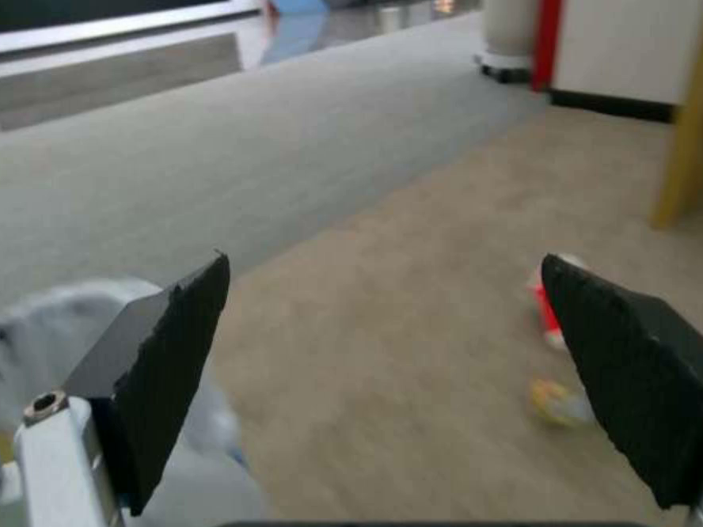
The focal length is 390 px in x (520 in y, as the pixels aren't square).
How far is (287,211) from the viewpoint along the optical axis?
3.584 feet

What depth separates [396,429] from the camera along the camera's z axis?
20.99 inches

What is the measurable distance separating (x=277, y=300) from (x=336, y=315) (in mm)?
139

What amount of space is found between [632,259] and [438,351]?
0.446m

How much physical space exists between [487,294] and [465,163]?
1.840 feet

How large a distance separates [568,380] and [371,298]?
35.2 centimetres

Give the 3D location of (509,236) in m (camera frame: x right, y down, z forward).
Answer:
(0.360, -0.046, 0.863)

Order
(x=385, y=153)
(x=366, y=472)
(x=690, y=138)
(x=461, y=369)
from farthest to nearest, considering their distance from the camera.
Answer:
(x=385, y=153) → (x=690, y=138) → (x=461, y=369) → (x=366, y=472)

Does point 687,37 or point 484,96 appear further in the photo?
point 484,96

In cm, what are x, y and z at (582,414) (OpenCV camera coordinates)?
(29.9, 14.6, 48.2)

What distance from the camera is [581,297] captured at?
0.321ft

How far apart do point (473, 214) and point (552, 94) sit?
0.892 metres

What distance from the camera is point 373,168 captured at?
1.260 m

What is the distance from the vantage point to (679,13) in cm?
117.0

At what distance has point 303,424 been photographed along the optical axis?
0.560m

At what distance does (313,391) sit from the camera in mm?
602

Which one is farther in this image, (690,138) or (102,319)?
(690,138)

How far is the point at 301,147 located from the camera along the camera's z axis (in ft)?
4.913

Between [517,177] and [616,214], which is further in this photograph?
[517,177]

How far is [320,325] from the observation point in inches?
28.20

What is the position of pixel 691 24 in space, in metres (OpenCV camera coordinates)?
(1.045, -0.552, 1.155)

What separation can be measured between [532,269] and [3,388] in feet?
2.588

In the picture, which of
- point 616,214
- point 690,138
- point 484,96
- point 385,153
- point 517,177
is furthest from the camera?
point 484,96
